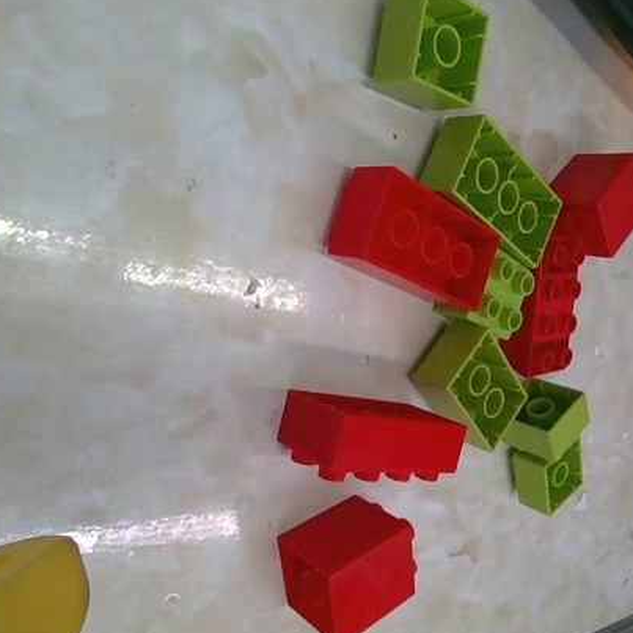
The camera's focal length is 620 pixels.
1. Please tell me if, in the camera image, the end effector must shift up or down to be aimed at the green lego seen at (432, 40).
Up.
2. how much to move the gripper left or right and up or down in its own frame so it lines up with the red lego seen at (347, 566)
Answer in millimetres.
Left: 9 mm; down: 86 mm.
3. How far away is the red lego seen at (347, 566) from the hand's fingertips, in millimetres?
123 mm.
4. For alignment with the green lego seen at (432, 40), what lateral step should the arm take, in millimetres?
Right: 18 mm.
